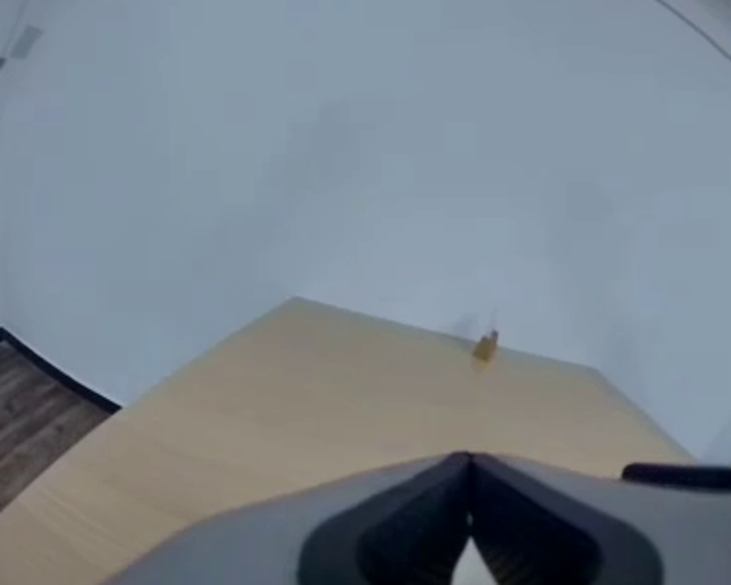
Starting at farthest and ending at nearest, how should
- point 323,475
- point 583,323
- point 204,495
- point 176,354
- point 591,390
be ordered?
1. point 176,354
2. point 583,323
3. point 591,390
4. point 323,475
5. point 204,495

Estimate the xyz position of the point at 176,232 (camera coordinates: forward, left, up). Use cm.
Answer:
(83.3, 54.5, 17.1)

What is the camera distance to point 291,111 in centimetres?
72.9

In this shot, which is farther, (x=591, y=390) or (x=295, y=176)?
(x=295, y=176)

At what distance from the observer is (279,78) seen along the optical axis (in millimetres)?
715

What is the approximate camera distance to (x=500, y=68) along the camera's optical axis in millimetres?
618

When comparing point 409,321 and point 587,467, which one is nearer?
point 587,467

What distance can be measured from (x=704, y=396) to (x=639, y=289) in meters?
0.688

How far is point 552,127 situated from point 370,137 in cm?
47.6

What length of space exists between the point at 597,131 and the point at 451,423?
83.9 cm

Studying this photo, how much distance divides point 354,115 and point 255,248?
0.423 m

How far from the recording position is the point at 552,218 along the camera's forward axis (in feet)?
2.222

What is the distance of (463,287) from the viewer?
0.757 metres

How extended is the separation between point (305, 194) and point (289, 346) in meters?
0.402

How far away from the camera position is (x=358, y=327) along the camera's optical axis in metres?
0.719

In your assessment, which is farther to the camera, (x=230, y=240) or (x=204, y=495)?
(x=230, y=240)

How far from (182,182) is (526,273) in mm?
986

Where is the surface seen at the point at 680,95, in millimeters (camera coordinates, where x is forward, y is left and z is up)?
(500, -919, 660)

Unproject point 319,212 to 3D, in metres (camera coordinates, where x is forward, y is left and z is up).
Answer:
(0.772, 0.122, 0.203)

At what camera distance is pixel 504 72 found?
24.34 inches

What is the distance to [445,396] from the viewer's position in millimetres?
490

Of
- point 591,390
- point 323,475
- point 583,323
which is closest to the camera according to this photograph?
point 323,475

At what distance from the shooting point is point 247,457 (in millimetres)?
307
